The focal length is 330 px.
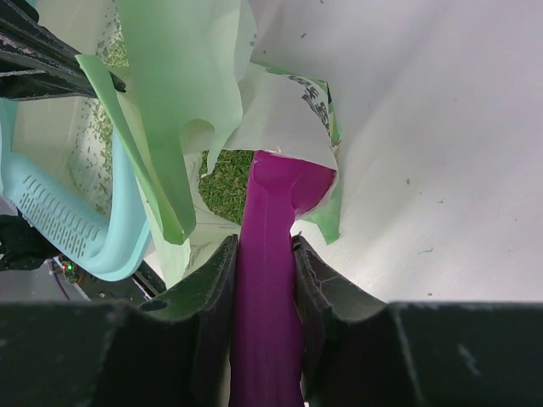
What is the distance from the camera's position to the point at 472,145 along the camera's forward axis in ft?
1.13

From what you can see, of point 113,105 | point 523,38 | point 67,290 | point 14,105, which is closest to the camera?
point 113,105

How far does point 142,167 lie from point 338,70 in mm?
301

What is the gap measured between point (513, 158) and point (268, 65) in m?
0.29

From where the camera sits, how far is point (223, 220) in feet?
1.18

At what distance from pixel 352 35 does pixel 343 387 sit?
406 mm

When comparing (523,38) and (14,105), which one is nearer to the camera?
(523,38)

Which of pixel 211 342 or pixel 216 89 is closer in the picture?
pixel 211 342

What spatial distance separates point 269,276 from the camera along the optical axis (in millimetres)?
114

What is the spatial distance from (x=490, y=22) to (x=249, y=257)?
0.37 meters

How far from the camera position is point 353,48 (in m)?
0.38

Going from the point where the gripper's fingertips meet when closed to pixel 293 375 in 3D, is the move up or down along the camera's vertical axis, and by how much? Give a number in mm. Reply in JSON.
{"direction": "down", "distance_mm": 32}

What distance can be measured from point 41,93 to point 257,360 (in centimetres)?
20.1

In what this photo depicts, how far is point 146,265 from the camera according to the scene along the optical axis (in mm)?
570

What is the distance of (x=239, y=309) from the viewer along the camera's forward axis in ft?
0.35

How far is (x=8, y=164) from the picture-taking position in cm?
51.3

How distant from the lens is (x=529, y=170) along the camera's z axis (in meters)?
0.33

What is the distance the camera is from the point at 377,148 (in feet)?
1.26

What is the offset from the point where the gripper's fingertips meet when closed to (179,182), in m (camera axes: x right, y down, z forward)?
(-0.050, -0.029, 0.036)

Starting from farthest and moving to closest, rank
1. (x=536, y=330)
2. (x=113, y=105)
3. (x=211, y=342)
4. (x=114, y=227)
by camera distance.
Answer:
(x=114, y=227) > (x=113, y=105) > (x=211, y=342) > (x=536, y=330)

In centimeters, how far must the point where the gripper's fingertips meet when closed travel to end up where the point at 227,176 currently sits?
21.8

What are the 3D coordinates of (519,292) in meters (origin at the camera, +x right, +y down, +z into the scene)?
(0.259, 0.091, 0.341)

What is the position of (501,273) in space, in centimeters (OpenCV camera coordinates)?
(24.3, 7.3, 34.6)

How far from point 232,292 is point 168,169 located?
0.331ft

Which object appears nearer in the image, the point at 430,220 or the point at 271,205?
the point at 271,205

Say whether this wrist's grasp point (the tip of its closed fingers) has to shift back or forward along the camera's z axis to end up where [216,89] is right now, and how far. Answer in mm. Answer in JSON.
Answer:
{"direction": "forward", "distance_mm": 46}

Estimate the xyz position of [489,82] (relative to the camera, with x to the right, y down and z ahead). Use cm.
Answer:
(22.2, -12.4, 33.2)
